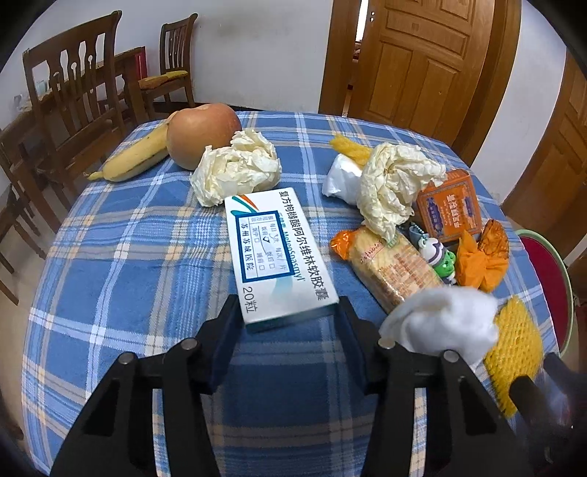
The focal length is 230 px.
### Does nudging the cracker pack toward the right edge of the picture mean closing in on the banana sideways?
no

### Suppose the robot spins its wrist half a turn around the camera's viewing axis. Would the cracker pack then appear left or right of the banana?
left

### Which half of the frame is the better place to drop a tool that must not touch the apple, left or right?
right

